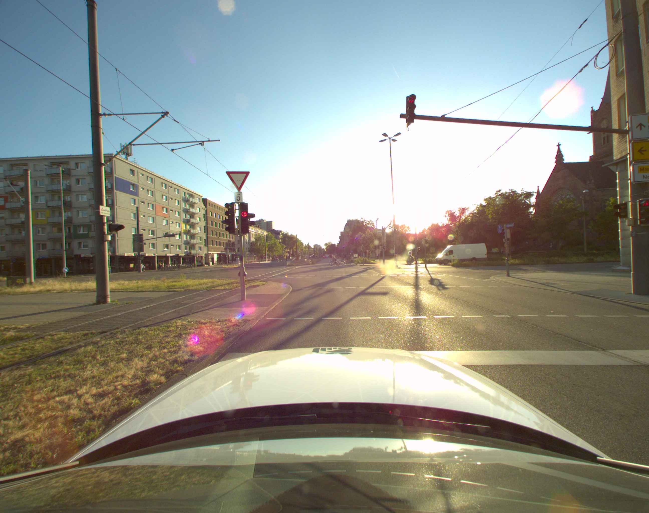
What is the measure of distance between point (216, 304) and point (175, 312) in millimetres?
1197

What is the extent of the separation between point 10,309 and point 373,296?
12.3m

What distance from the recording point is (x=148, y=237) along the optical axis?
50804mm

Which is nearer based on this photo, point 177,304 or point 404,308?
point 404,308

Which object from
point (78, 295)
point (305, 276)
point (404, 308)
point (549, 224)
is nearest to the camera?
point (404, 308)

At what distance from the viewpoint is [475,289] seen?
10.7 m

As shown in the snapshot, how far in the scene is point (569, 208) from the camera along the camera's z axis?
4058cm

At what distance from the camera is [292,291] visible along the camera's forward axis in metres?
10.9

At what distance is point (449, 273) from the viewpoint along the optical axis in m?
18.7

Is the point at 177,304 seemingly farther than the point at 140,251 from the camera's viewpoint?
No

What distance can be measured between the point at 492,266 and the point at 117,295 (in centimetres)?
2949

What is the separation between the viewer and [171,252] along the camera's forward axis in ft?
189

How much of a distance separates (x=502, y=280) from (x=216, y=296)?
1525 cm

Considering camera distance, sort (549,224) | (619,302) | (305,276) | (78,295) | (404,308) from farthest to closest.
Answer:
(549,224) > (305,276) > (78,295) > (619,302) > (404,308)

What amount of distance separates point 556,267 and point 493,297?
20224 millimetres

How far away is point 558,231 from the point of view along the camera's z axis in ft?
135

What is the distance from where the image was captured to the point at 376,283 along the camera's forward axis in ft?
43.2

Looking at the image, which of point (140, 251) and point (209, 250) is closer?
point (140, 251)

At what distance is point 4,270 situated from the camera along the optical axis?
4382 cm

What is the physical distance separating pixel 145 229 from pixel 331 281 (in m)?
52.7

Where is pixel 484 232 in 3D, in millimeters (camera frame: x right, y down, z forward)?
(36181, -5157, 56650)

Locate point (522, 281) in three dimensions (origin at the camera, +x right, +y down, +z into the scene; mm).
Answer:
(10521, 1417, 13231)

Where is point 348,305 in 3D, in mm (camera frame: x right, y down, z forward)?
(589, 1532, 7399)
